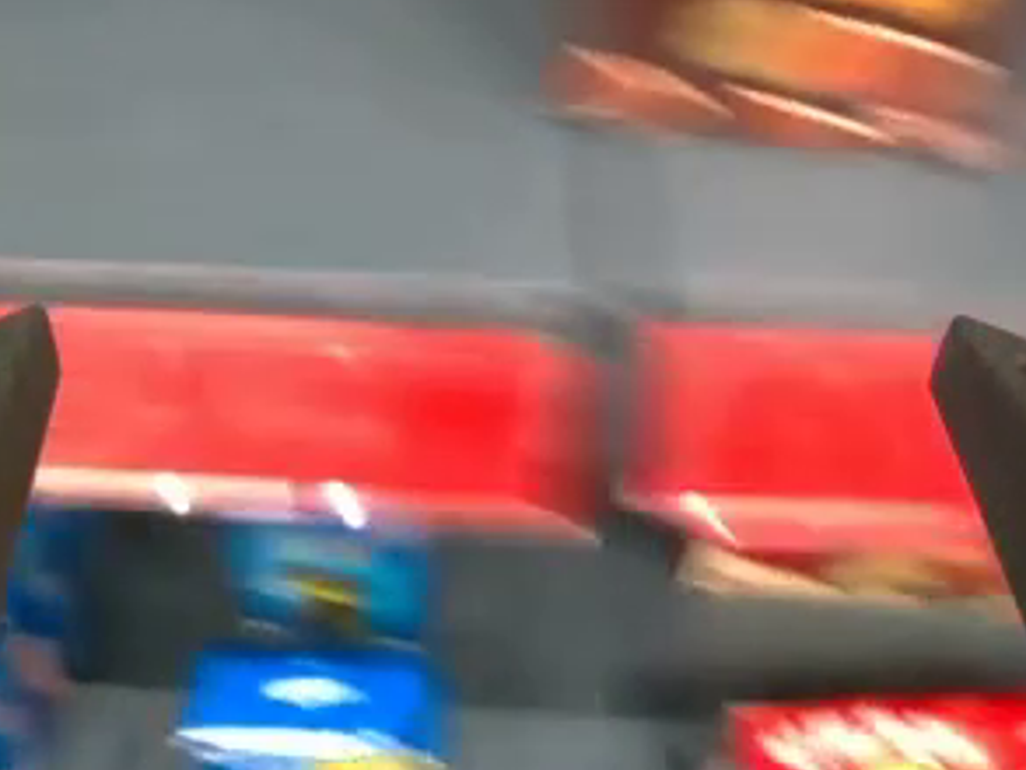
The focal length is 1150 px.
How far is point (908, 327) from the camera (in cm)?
22.1
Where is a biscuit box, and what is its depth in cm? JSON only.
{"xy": [313, 722], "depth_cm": 43.1}
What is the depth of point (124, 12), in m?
0.28
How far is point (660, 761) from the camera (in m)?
0.51
